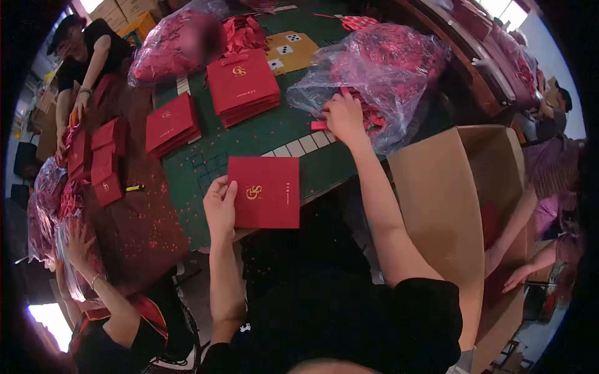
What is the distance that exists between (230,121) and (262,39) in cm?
28.2

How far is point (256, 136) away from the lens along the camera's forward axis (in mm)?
415

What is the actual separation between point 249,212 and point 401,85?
1.572 ft

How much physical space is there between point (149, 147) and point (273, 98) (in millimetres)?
322

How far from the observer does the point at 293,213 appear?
36.9cm

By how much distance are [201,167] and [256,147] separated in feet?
0.436

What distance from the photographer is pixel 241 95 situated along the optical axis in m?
0.370

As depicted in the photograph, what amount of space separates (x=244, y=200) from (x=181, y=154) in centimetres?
20.8

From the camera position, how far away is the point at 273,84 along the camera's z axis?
0.391m

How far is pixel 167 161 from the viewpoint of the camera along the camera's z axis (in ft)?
1.279

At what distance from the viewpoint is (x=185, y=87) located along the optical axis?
43.3cm

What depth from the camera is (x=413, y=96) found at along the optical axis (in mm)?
325

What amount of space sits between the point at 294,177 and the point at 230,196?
129 mm

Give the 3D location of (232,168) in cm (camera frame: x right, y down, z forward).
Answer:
(-13.2, -3.7, 36.1)

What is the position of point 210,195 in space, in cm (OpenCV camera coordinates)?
(-16.1, 1.4, 32.0)

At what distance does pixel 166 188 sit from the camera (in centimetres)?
37.7

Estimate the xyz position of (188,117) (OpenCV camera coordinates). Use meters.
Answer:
(-0.251, -0.160, 0.361)

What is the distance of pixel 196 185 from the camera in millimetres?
379
